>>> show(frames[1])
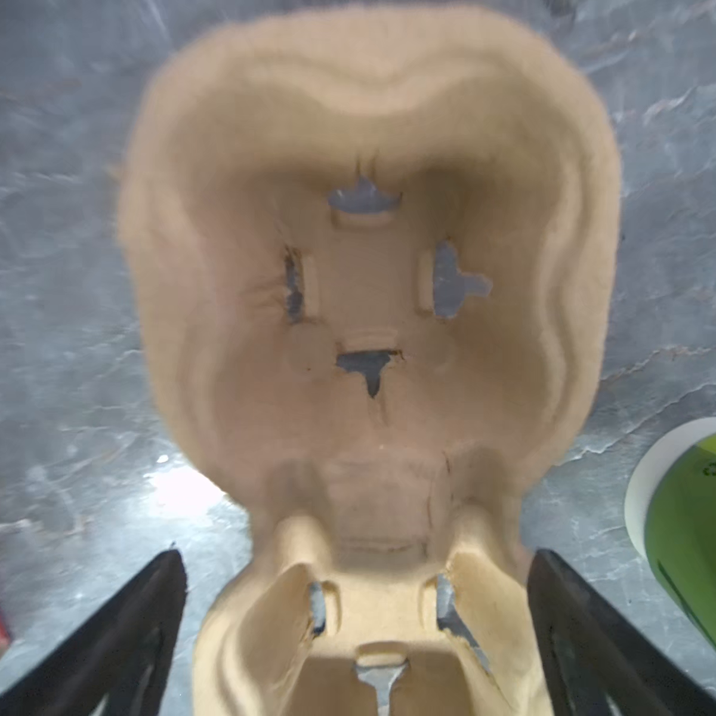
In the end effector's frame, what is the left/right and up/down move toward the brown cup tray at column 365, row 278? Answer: right 0.5 centimetres; up 4.8 centimetres
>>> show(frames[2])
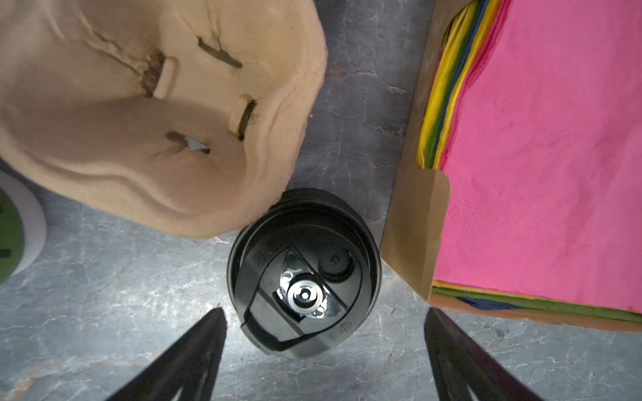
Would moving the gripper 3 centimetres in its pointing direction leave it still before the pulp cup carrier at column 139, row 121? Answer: yep
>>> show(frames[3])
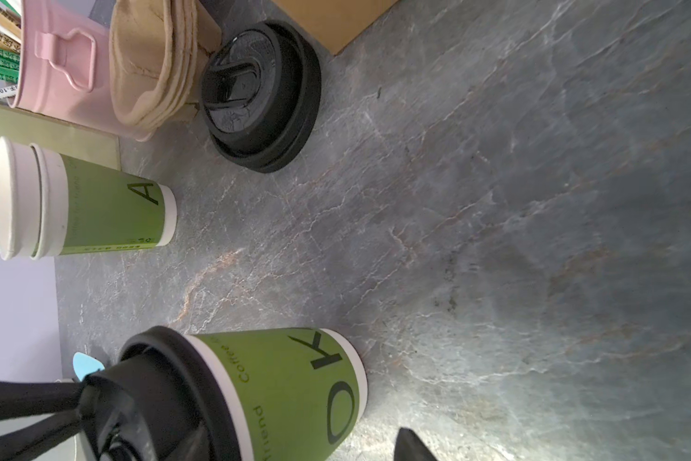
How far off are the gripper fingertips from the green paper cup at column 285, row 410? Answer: 2.8 centimetres
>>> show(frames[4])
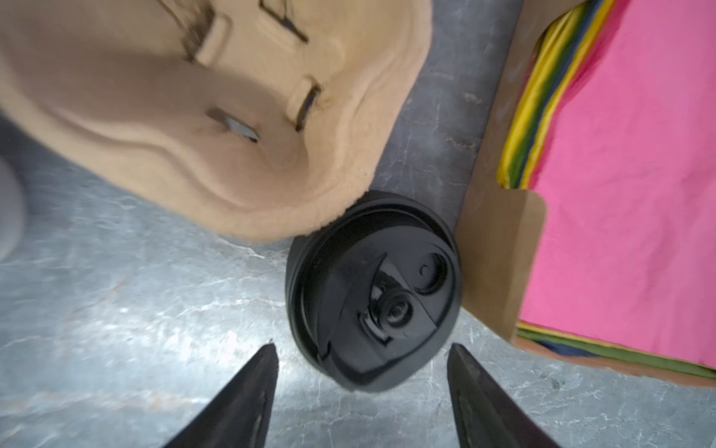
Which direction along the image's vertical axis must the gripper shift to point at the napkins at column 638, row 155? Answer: up
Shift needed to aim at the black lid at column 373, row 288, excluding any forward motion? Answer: right 0.6 centimetres; up 1.7 centimetres
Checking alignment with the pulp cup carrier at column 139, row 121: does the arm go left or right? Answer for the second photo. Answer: left
